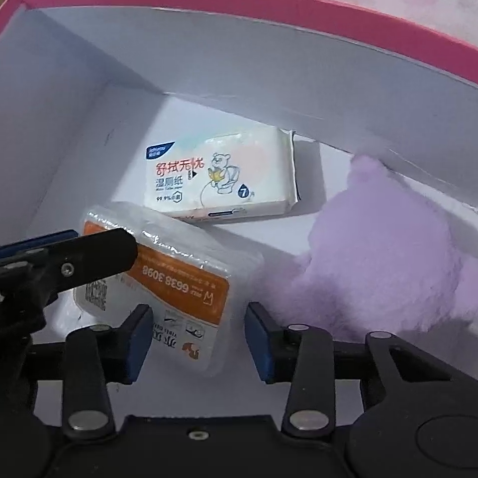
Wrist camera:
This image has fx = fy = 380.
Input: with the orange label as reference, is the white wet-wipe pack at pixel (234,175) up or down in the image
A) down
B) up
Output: B
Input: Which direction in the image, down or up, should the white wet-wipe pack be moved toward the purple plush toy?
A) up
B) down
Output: B
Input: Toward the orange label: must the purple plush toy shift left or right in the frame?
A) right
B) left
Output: B
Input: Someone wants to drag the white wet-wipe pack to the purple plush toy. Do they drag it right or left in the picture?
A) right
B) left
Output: A
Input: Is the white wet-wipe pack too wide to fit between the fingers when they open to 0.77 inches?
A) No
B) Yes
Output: B
